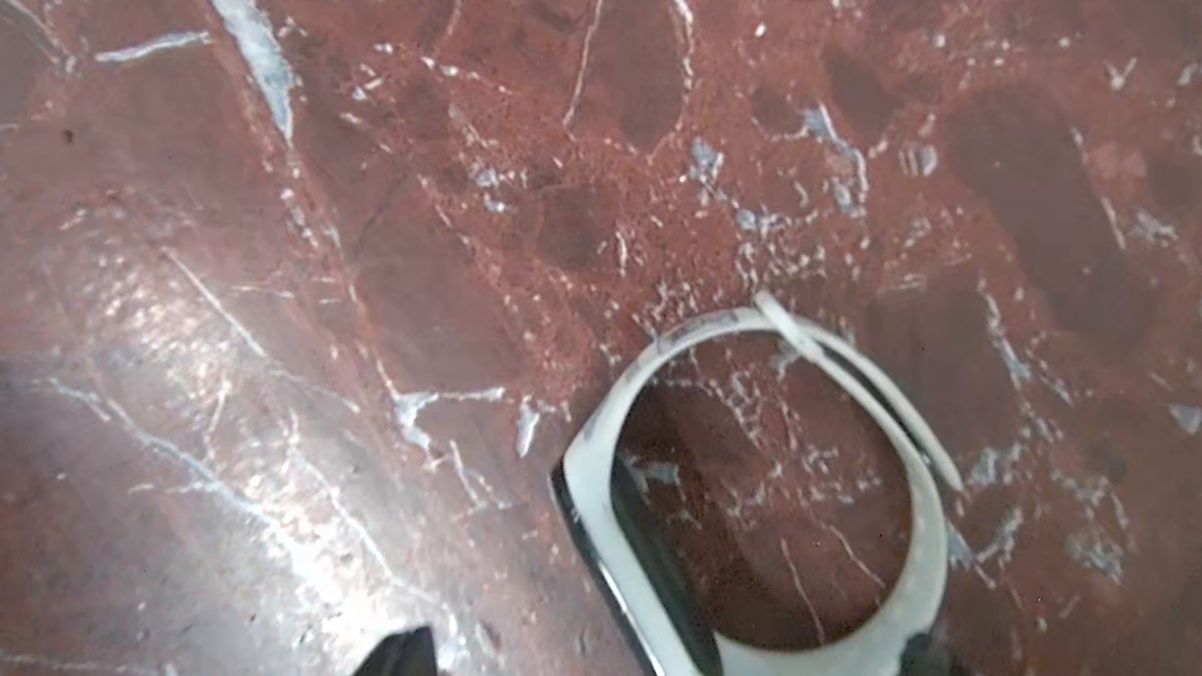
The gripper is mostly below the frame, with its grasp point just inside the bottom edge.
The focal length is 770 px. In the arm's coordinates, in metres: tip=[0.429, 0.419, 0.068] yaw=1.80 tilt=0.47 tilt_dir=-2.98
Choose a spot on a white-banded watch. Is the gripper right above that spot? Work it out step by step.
White-banded watch: pixel (629, 579)
Where the gripper would land: (651, 565)
Offset right in the image ≈ -0.004 m
Offset up in the image ≈ -0.001 m
Image right, in the arm's axes = (cos(yaw), sin(yaw)) = (cos(1.80), sin(1.80)) = (-0.227, 0.974)
Image up, in the arm's axes = (-sin(yaw), cos(yaw)) = (-0.974, -0.227)
Move = offset right × image right + offset up × image up = -0.004 × (-0.227, 0.974) + (-0.001) × (-0.974, -0.227) = (0.002, -0.004) m
Target = tip + move = (0.429, 0.419) + (0.002, -0.004) = (0.431, 0.415) m
Length of the move = √(0.002² + (-0.004)²) = 0.004 m
Lined up (within 0.02 m)? 0.004 < 0.02, so yes
